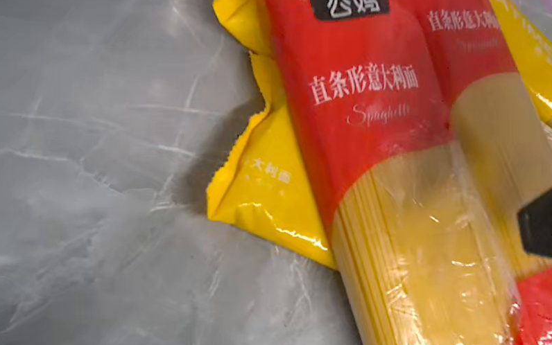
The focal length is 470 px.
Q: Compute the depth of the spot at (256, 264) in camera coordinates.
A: approx. 0.222 m
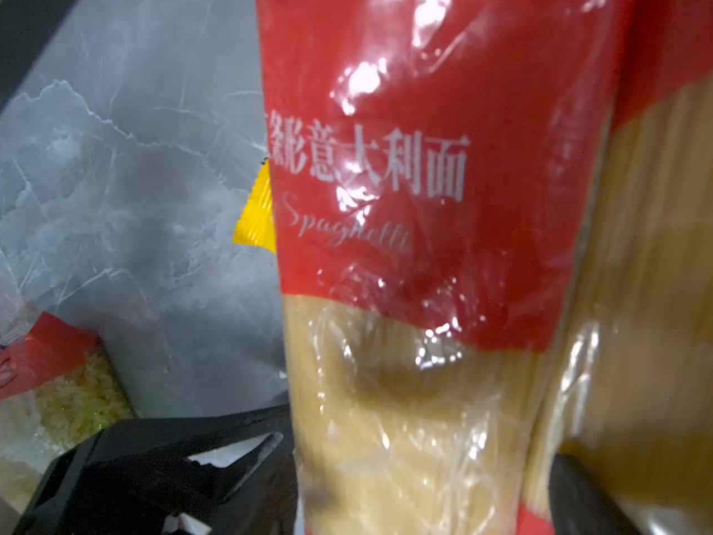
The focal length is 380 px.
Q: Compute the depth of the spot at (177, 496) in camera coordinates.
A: approx. 0.178 m
